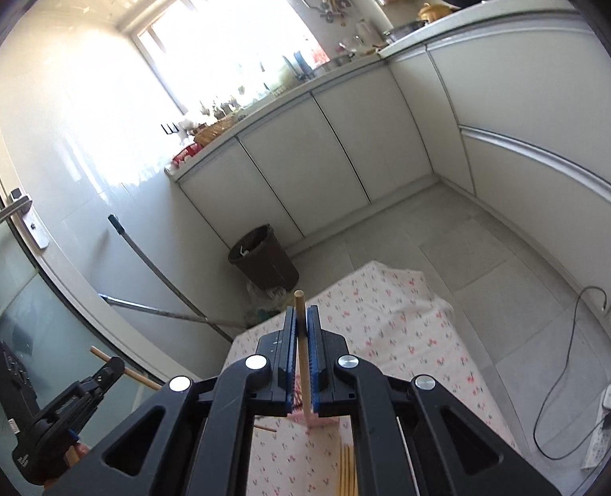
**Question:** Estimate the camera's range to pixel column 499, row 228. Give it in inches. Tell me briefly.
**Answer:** Looks like 30.0 in.

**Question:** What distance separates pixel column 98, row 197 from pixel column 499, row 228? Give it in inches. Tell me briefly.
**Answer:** Estimated: 60.1 in.

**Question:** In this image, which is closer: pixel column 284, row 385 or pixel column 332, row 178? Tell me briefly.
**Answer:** Pixel column 284, row 385 sits closer.

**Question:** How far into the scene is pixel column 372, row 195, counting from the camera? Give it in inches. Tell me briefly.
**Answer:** Depth: 49.1 in.

